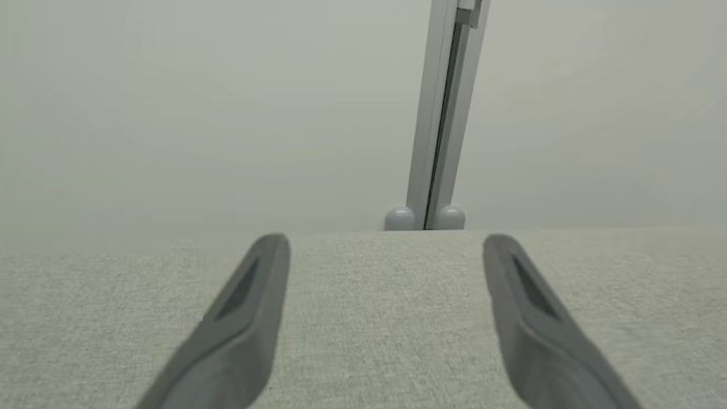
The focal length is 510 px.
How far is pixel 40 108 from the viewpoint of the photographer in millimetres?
552

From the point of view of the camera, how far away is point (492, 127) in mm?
640

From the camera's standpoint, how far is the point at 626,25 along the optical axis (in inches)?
23.70

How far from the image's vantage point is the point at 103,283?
0.922 feet

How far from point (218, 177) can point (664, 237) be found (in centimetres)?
46.9

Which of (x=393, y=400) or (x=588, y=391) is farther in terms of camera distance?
(x=393, y=400)

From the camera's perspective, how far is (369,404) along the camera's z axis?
20.5 centimetres

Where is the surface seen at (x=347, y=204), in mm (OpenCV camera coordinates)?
(-18, -1, 655)

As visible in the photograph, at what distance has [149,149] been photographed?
0.588 metres

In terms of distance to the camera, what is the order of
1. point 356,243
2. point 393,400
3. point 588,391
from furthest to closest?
1. point 356,243
2. point 393,400
3. point 588,391

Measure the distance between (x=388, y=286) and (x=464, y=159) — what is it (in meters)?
0.400

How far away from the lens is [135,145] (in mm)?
583

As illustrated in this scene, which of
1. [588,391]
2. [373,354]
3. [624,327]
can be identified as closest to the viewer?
[588,391]

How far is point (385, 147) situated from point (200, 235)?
25.1 cm

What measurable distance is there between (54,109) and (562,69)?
1.886 ft

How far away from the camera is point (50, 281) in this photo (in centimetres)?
28.0

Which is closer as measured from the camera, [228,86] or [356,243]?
[356,243]

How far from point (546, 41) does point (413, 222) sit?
0.916 ft

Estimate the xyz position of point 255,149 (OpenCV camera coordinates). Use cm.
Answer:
(-12.4, -6.5, 60.5)

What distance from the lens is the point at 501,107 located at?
2.064ft

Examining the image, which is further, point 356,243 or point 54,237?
point 54,237

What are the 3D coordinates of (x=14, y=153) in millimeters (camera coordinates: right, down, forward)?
(-373, -55, 569)

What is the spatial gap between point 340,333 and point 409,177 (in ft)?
1.390
